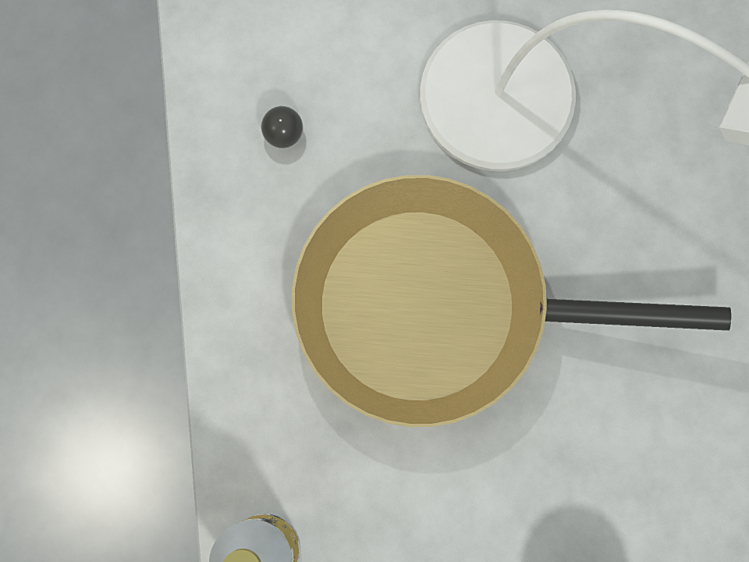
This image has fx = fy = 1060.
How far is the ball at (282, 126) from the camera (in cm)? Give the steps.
Physical span ≈ 4.0 cm
Edge pixels: (282, 106), (282, 147)
Span in pixels = 147 − 106 = 41 px
Depth = focal length × physical span / span in pixels = 1060 × 4.0 / 41 = 103.4 cm
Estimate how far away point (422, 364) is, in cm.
102.6
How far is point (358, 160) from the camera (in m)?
1.06
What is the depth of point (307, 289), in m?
1.01
